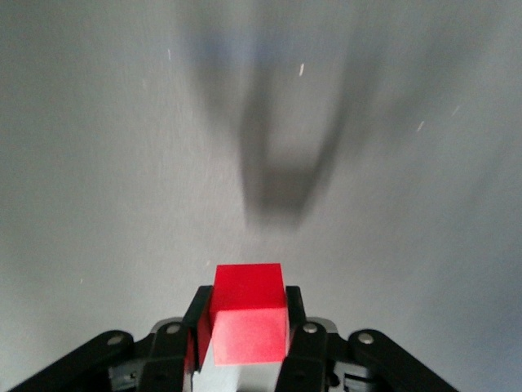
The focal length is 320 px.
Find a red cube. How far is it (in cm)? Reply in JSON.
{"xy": [249, 312], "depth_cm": 13.9}
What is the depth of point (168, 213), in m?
0.21
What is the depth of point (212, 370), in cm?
32.1
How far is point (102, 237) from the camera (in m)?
0.22
